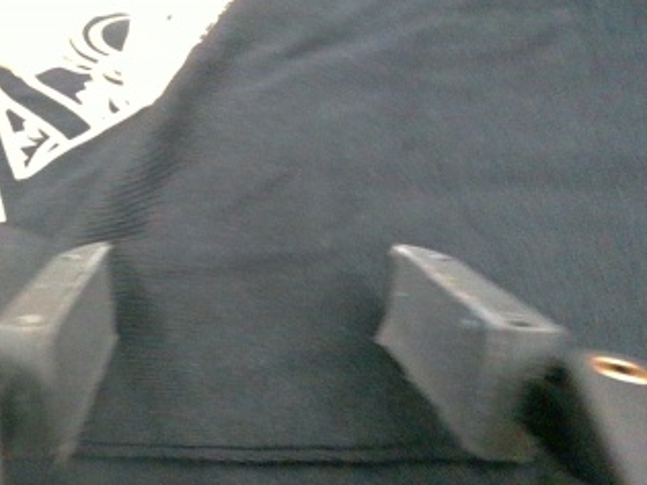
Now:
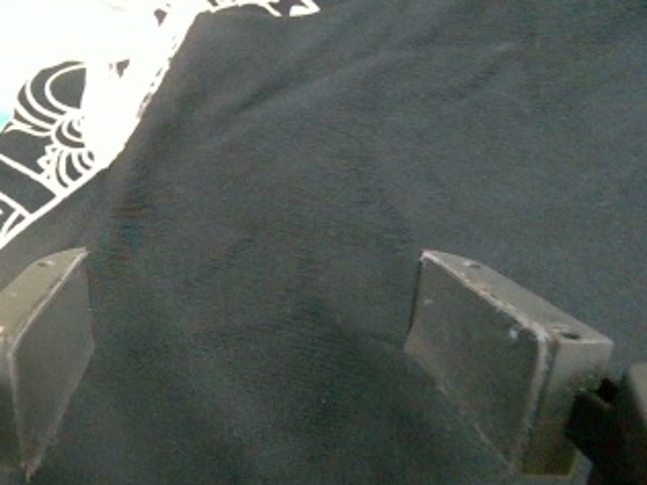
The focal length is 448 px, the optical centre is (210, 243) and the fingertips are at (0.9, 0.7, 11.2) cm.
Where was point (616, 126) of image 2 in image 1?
out of view
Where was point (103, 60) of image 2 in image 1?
[151, 13]
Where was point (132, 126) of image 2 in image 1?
[173, 69]
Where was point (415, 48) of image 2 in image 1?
[469, 10]
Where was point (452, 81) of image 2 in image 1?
[505, 44]
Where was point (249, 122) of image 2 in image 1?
[293, 70]
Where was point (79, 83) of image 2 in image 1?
[123, 31]
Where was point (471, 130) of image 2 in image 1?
[519, 90]
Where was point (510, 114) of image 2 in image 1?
[562, 77]
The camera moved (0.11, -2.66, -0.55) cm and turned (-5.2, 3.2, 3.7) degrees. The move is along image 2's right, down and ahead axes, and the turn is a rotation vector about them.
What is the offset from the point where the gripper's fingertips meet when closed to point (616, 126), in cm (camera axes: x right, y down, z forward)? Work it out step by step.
In image 1: out of view, so can't triangulate
Depth ≈ 13.3 cm
Right of the camera = (x - centre x) * depth / focal length = (616 - 210) * 13.3 / 448 = 12.1 cm
Down from the camera = (y - centre y) * depth / focal length = (126 - 243) * 13.3 / 448 = -3.5 cm
From the fingertips = (right, down, depth) - fingertips = (12.1, -3.5, 13.3) - (0.9, 0.7, 11.2) = (11.2, -4.2, 2.1) cm
Is that point where the fingertips would close? no
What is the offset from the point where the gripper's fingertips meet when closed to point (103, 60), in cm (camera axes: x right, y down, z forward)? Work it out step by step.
In image 1: (151, 13)
Lens distortion: small
With the camera's turn undone = (151, 13) rotated by (5.2, -3.2, -3.7) degrees = (104, -38)
Disparity in y = -38 - 60 = -98 px
Pixels from centre = -38 - 243 = -281 px
Depth = (focal length * move down - pixels from centre * move ahead) / disparity = (448 * (-2.66) - (-281) * (-0.55)) / (-98) = (-1191.68 - 154.55) / (-98) = -1346.23 / (-98) = 13.7 cm
Right of the camera = (x - centre x) * depth / focal length = (103 - 210) * 13.7 / 448 = -3.3 cm
Down from the camera = (y - centre y) * depth / focal length = (60 - 243) * 13.7 / 448 = -5.6 cm
From the fingertips = (right, down, depth) - fingertips = (-3.3, -5.6, 13.7) - (0.9, 0.7, 11.2) = (-4.2, -6.3, 2.5) cm
Is that point where the fingertips would close? no
